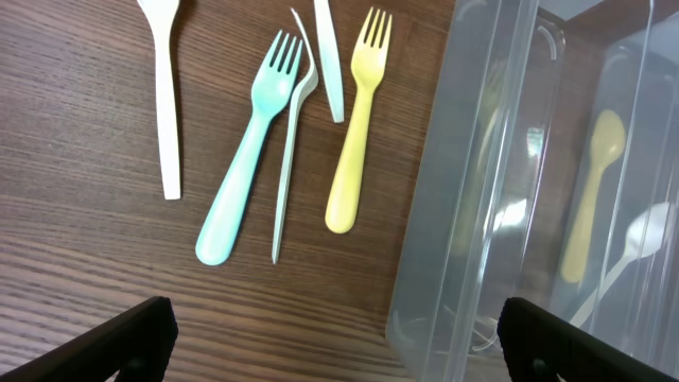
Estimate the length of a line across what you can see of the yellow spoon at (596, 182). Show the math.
Real size ≈ 16.2 cm
Endpoints: (568, 282), (616, 113)
Size in the image = √((616 − 568)² + (282 − 113)²) = 176 px
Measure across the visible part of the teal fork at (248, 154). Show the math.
Real size ≈ 15.3 cm
Endpoints: (210, 264), (286, 49)
Size in the image = √((286 − 210)² + (264 − 49)²) = 228 px
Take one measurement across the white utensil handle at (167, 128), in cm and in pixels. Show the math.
Real size ≈ 10.1 cm
Endpoints: (161, 36), (172, 199)
Size in the image = √((172 − 161)² + (199 − 36)²) = 163 px
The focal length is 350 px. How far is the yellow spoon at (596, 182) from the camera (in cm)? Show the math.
Distance = focal length × real size ÷ size in the image = 350 × 16.2 ÷ 176 = 32.2 cm
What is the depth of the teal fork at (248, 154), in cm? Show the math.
Distance = focal length × real size ÷ size in the image = 350 × 15.3 ÷ 228 = 23.5 cm
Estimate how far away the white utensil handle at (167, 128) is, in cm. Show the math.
Distance = focal length × real size ÷ size in the image = 350 × 10.1 ÷ 163 = 21.7 cm
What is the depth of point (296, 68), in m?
0.235
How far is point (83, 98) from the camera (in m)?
0.206
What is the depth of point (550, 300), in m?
0.303
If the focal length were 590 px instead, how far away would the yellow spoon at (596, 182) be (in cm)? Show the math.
Distance = focal length × real size ÷ size in the image = 590 × 16.2 ÷ 176 = 54.3 cm
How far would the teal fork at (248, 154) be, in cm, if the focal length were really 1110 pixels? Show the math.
Distance = focal length × real size ÷ size in the image = 1110 × 15.3 ÷ 228 = 74.5 cm
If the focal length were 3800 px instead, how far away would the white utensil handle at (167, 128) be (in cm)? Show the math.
Distance = focal length × real size ÷ size in the image = 3800 × 10.1 ÷ 163 = 235.5 cm
